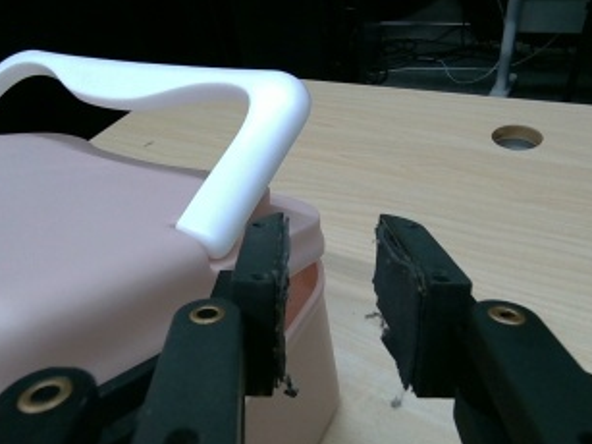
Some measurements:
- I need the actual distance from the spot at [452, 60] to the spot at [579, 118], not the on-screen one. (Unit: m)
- Around 1.670 m, point to point.
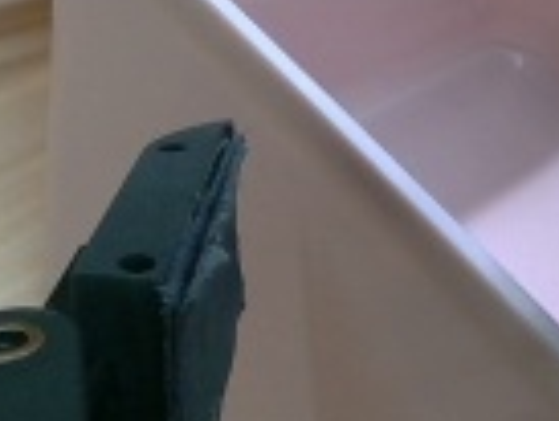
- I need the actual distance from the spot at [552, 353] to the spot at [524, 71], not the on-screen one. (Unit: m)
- Around 0.255 m, point to point.
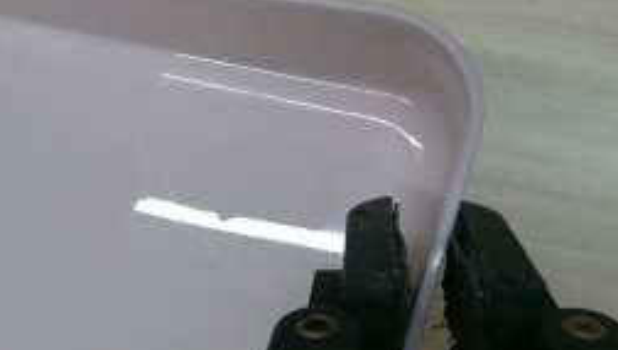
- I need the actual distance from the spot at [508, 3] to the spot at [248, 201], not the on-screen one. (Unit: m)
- Around 0.131 m, point to point.
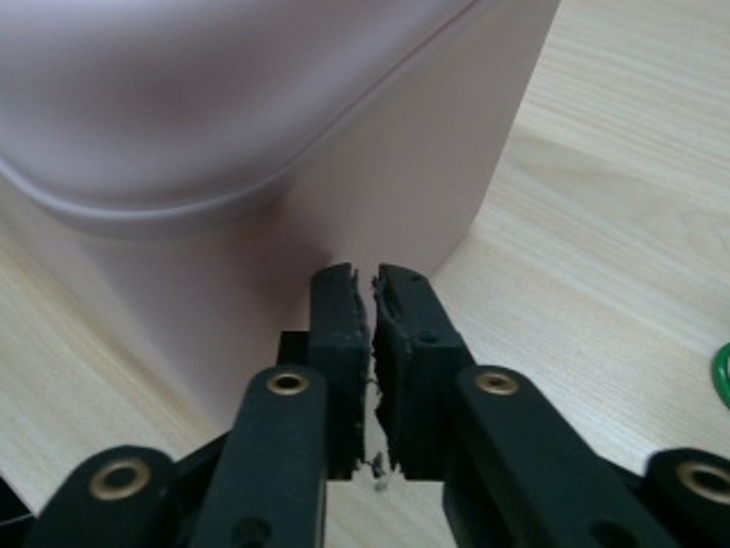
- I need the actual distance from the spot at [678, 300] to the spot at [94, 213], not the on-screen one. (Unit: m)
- Around 0.221 m, point to point.
